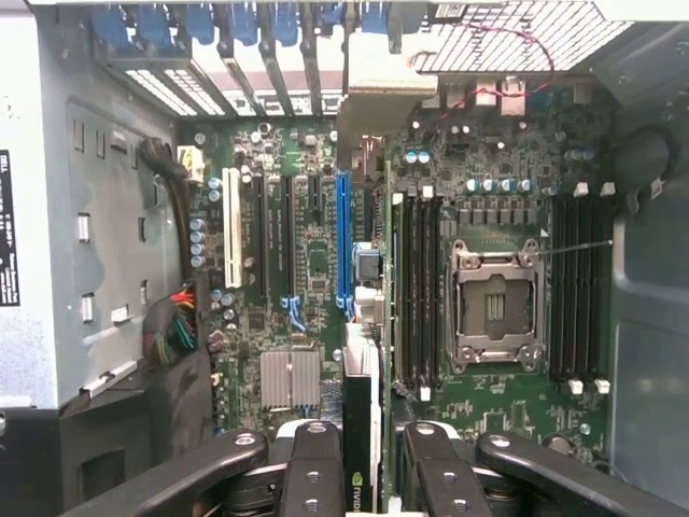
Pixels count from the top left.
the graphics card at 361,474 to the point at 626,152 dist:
31 cm.
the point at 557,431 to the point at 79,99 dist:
39 cm.
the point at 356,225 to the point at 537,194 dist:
14 cm.
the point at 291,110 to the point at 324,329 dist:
16 cm.
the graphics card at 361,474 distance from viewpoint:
11 cm.
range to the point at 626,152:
30 cm.
